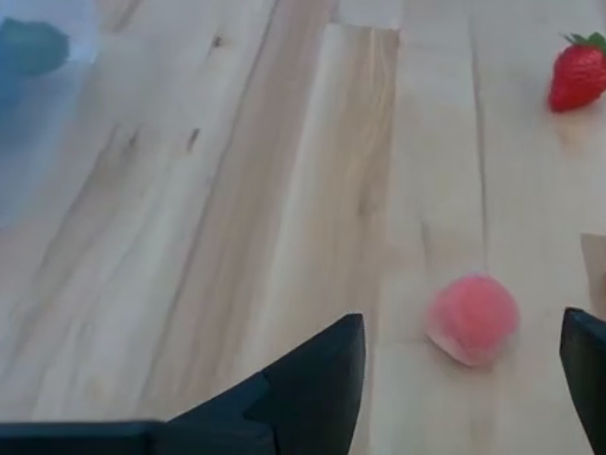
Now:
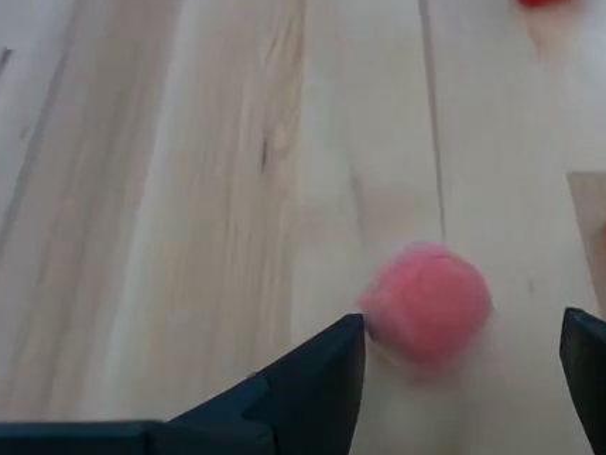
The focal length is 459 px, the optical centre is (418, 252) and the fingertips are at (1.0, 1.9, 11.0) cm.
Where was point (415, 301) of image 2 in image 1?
[464, 311]
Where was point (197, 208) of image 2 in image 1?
[315, 243]
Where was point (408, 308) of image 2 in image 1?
[460, 316]
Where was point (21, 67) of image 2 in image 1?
[205, 140]
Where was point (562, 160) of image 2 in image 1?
[576, 223]
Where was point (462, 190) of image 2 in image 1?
[501, 239]
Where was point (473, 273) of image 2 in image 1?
[508, 296]
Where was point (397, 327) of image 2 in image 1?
[451, 329]
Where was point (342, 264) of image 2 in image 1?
[413, 288]
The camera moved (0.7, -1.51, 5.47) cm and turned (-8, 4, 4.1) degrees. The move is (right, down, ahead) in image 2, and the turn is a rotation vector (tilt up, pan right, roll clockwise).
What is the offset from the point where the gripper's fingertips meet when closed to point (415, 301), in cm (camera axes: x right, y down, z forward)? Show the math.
Same point in image 1: (464, 311)
Lens distortion: small
Without the rotation = (464, 311) rotated by (8, -4, -4.1) degrees = (433, 244)
Disparity in y = 244 − 301 = -57 px
Pixels from centre = 244 − 252 = -8 px
Depth = (focal length × move down − pixels from centre × move ahead) / disparity = (459 × (-1.51) − (-8) × 5.47) / (-57) = (-693.09 − (-43.76)) / (-57) = -649.33 / (-57) = 11.4 cm
Right of the camera = (x − centre x) × depth / focal length = (415 − 418) × 11.4 / 459 = -0.1 cm
Down from the camera = (y − centre y) × depth / focal length = (301 − 252) × 11.4 / 459 = 1.2 cm
Offset = (right, down, depth) − fingertips = (-0.1, 1.2, 11.4) − (1.0, 1.9, 11.0) = (-1.1, -0.7, 0.4) cm
If I closed now, would that point be between the fingertips? maybe
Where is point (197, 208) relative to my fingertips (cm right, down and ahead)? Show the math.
Same point in image 1: (315, 243)
Lens distortion: small
Without the rotation = (315, 243) rotated by (8, -4, -4.1) degrees = (277, 186)
Disparity in x = 277 − 197 = 80 px
Pixels from centre = 277 − 418 = -141 px
Depth = (focal length × move right − pixels from centre × move ahead) / disparity = (459 × 0.7 − (-141) × 5.47) / 80 = (321.3 − (-771.27)) / 80 = 1092.57 / 80 = 13.7 cm
Right of the camera = (x − centre x) × depth / focal length = (197 − 418) × 13.7 / 459 = -6.6 cm
Down from the camera = (y − centre y) × depth / focal length = (208 − 252) × 13.7 / 459 = -1.3 cm
Offset = (right, down, depth) − fingertips = (-6.6, -1.3, 13.7) − (1.0, 1.9, 11.0) = (-7.6, -3.2, 2.7) cm
If I closed now, would that point be between the fingertips? no
